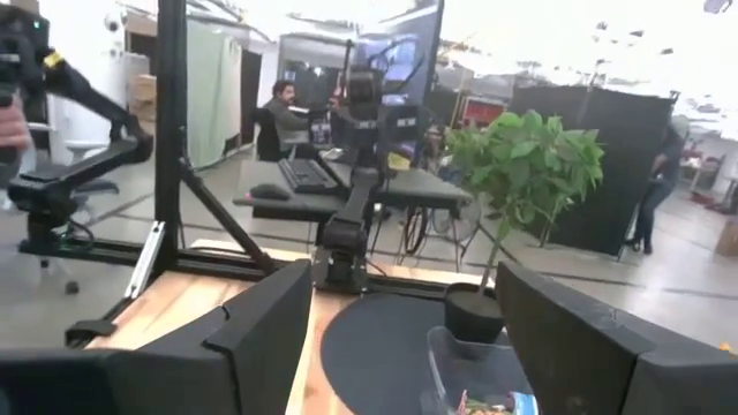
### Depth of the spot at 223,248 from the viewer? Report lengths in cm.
89.9 centimetres

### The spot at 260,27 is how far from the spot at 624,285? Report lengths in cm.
509.5 centimetres

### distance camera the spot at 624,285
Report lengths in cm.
355.7 centimetres

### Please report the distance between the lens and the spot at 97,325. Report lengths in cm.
57.9 centimetres

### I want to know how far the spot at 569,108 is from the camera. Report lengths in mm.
4048 millimetres

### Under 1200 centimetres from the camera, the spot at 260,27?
yep

